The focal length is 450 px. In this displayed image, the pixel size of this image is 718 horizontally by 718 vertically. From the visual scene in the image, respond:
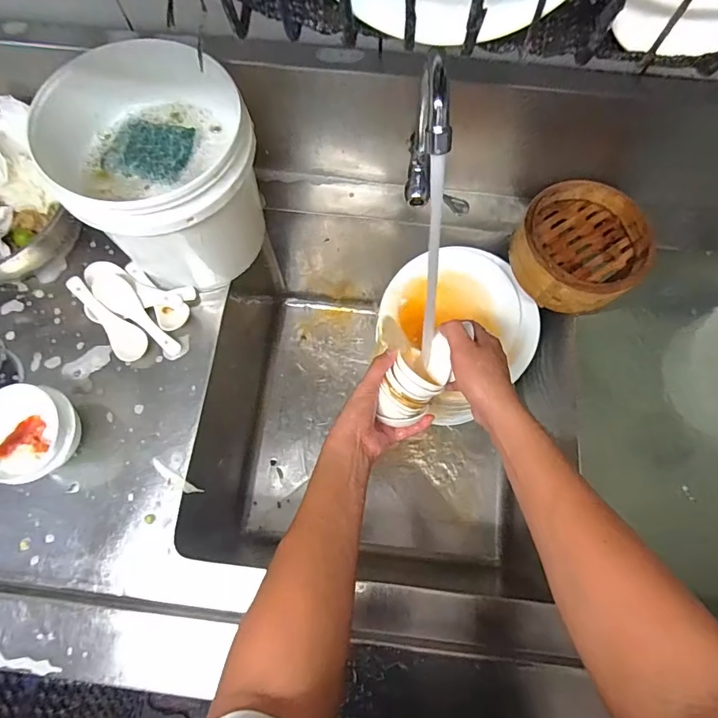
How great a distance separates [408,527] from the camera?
2.702 feet

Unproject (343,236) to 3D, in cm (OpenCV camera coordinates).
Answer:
(-3.1, -25.0, 90.8)

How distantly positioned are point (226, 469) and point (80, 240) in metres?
0.432

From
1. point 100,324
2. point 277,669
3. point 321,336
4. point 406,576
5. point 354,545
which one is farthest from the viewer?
point 321,336

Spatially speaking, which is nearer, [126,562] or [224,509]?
[126,562]

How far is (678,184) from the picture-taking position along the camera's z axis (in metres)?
0.635

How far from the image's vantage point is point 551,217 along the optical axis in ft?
2.020

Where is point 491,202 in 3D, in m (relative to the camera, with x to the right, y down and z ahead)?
(0.201, -0.237, 0.674)

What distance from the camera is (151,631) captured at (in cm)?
51.2

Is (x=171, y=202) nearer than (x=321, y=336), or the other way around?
(x=171, y=202)

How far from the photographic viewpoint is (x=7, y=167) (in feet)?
2.052

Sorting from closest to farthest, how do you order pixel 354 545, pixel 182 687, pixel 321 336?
pixel 354 545 → pixel 182 687 → pixel 321 336

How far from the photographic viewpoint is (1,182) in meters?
0.621

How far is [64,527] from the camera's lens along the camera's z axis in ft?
1.775

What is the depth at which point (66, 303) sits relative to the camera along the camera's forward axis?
0.625 meters

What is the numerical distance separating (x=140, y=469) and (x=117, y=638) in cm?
18.1

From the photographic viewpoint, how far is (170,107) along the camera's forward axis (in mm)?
560

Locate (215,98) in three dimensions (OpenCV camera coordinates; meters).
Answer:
(-0.179, -0.326, 0.559)

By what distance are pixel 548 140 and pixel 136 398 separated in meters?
0.662

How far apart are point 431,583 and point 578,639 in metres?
0.471

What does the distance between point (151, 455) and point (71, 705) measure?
1244 millimetres

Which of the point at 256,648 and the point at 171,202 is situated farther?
the point at 171,202

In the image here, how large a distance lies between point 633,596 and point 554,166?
0.566 metres
